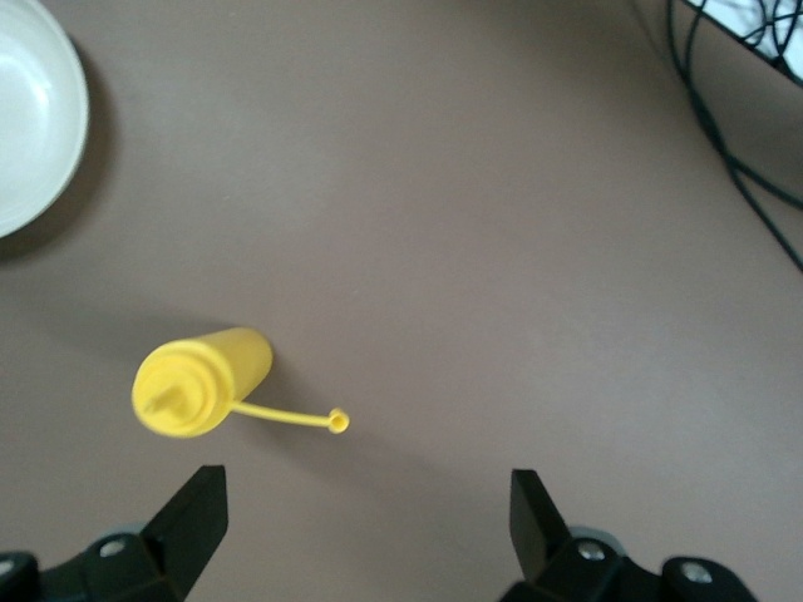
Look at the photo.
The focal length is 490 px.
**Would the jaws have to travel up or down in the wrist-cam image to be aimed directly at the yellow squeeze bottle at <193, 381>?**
Up

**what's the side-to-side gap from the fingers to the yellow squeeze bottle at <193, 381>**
Left: 8.7 cm

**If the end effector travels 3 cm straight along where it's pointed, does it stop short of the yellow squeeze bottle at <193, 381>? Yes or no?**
Yes

